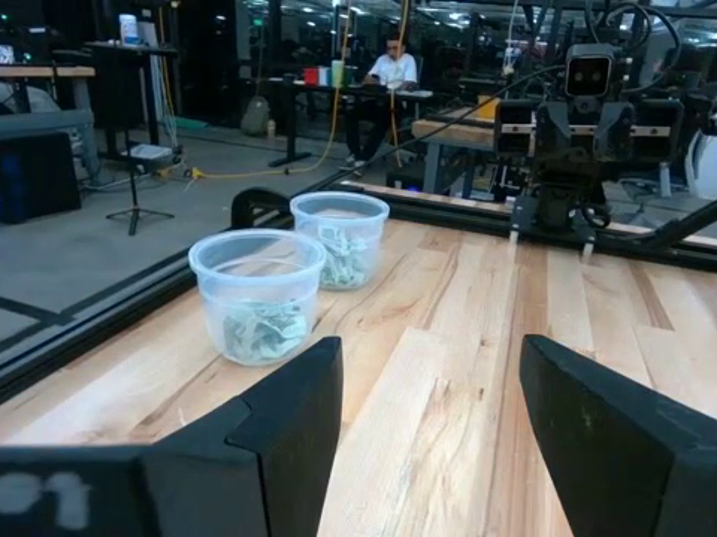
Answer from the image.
Estimate the true distance between the spot at pixel (57,109) and the spot at pixel (433,209). [centimetres] Roughly is fine.

343 centimeters

Let me know the depth of the spot at pixel (59,234). [centimetres] Roughly is fine.

284 centimeters

Is the spot at pixel (57,109) nearer the camera than the spot at pixel (433,209), or is it the reverse?

the spot at pixel (433,209)

Is the spot at pixel (168,190) less than 770 centimeters from the camera?

yes

How far into the scene is the spot at pixel (292,44), counting from the camera? [centimetres] Roughly is fine.

485 centimeters

Please identify which of the spot at pixel (472,442) and the spot at pixel (365,32) is nearest the camera.

the spot at pixel (472,442)

